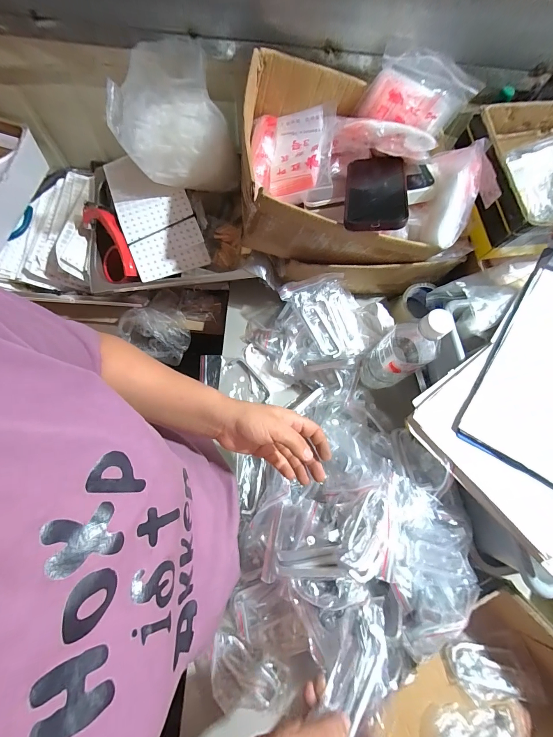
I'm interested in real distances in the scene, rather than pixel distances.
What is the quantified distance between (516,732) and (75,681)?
1.915ft

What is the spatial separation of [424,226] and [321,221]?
17.2 cm

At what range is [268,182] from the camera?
19.14 inches

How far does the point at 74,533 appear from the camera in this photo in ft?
0.641

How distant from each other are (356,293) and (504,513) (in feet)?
1.402

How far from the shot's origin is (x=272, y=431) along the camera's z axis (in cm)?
33.6

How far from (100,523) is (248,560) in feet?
1.028

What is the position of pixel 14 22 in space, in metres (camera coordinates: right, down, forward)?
(-0.378, -0.499, 0.451)

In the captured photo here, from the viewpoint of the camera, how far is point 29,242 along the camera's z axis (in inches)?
24.00

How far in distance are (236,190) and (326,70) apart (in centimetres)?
22.3

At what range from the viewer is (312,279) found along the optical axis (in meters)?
0.531

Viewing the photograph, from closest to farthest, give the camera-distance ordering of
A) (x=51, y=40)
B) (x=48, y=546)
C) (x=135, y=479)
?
(x=48, y=546)
(x=135, y=479)
(x=51, y=40)

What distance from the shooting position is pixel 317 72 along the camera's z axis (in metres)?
0.480

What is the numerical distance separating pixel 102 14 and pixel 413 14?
0.447 meters

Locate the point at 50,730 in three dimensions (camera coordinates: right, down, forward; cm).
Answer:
(-11.7, 18.8, 16.2)

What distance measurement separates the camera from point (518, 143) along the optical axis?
508 mm

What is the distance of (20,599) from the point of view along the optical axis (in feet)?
0.546

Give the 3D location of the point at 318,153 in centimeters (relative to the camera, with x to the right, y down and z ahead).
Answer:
(6.1, -31.7, 45.9)

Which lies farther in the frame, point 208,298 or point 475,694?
point 208,298

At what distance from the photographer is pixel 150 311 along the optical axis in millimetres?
638

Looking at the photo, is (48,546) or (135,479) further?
(135,479)

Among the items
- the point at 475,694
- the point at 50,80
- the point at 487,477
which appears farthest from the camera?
the point at 50,80

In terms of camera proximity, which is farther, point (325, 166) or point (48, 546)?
point (325, 166)
